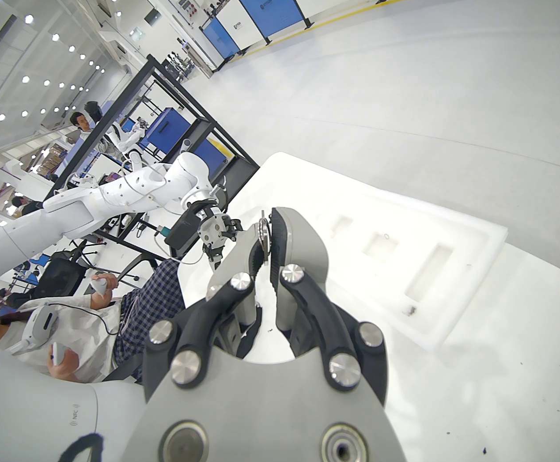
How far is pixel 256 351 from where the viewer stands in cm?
45.8

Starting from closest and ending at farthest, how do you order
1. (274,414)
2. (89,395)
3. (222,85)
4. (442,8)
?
(274,414)
(89,395)
(442,8)
(222,85)

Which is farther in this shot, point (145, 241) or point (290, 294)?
point (145, 241)

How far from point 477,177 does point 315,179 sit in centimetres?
84.0

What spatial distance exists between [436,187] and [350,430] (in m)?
1.205

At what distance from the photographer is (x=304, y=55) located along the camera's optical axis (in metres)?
2.569

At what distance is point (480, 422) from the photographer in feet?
0.782

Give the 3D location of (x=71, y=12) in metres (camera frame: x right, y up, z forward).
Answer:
(-3.914, 4.109, 3.105)

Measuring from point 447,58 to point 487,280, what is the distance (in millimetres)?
1749

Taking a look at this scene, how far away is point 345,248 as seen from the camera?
16.52 inches

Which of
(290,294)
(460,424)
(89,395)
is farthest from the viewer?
(89,395)

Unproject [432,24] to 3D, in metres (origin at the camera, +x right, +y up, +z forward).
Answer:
(1.215, 1.633, 1.485)

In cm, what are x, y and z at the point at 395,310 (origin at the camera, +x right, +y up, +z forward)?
(17.4, -12.1, 32.3)

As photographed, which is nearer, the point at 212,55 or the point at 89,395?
the point at 89,395

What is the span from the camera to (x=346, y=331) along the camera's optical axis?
0.230 feet

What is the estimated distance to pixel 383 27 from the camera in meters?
1.842

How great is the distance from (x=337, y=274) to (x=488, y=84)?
1500 mm

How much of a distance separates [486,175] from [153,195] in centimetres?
126.6

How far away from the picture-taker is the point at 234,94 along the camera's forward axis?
3432mm

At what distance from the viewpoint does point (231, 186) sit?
48.42 inches

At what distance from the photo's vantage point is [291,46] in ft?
9.771

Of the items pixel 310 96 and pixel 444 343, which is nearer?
pixel 444 343

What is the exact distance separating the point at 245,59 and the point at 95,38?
3658 mm
